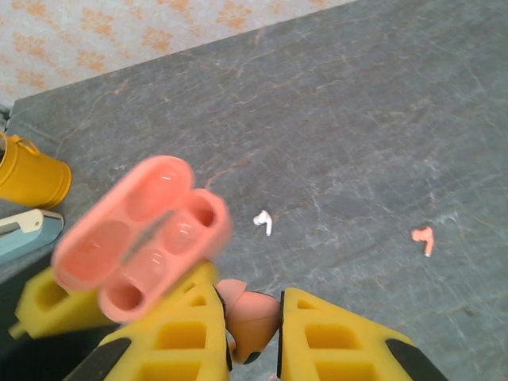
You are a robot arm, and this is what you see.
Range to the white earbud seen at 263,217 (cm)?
40.6 cm.

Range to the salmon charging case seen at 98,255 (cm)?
11.4 cm.

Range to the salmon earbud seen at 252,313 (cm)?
9.1 cm.

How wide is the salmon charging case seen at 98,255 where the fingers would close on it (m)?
0.053 m.

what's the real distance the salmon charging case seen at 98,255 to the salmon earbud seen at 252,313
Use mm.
63 mm.

